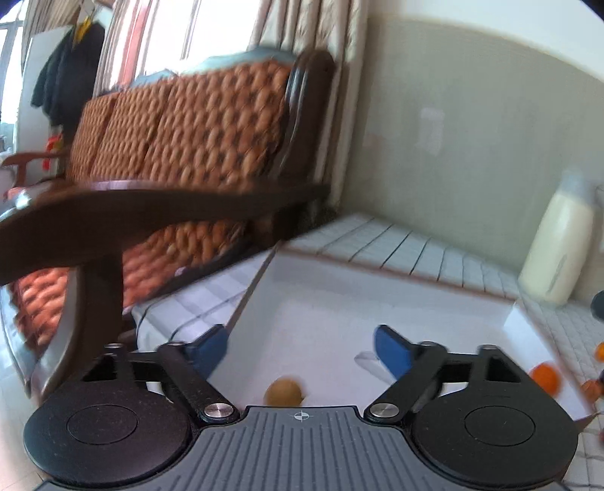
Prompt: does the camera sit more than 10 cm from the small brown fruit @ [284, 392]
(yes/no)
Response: Yes

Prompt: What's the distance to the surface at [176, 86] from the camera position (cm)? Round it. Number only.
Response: 71

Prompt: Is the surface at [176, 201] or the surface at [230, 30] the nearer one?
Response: surface at [176, 201]

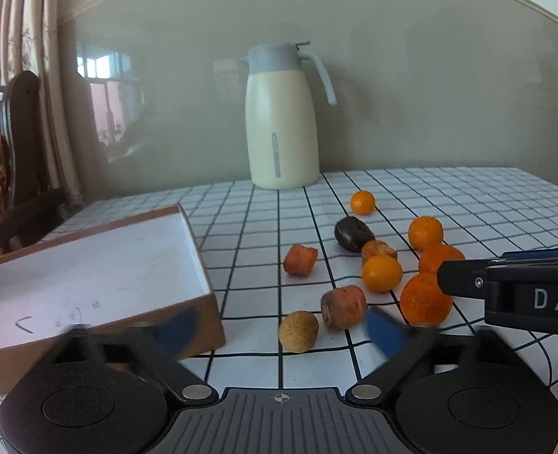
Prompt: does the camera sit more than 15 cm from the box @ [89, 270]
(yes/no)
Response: Yes

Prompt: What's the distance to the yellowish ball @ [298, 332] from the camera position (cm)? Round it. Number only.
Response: 18

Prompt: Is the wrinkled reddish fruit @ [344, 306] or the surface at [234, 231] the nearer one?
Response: wrinkled reddish fruit @ [344, 306]

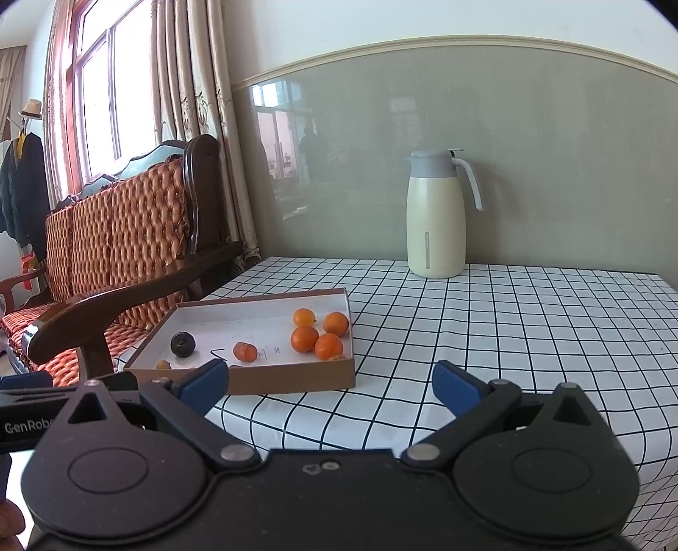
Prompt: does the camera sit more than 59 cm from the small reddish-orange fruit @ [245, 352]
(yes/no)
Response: No

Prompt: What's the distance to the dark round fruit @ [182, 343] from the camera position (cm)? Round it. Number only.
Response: 47

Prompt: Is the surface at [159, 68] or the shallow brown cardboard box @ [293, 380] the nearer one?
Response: shallow brown cardboard box @ [293, 380]

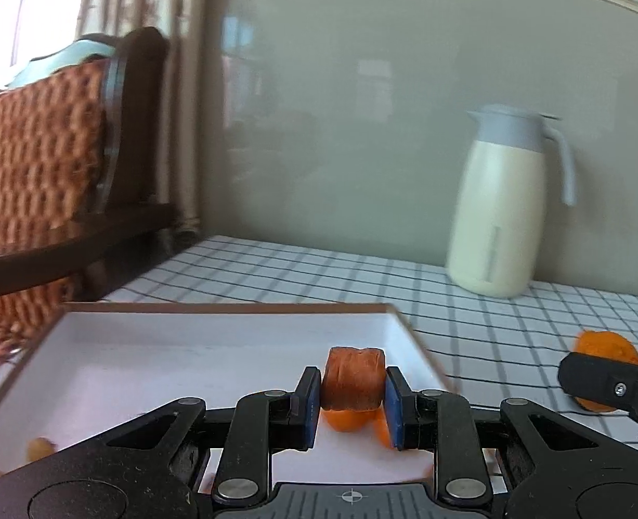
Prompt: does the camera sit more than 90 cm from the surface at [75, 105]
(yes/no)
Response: No

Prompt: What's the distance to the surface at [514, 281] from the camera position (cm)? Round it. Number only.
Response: 51

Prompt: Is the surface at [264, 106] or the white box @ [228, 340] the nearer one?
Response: white box @ [228, 340]

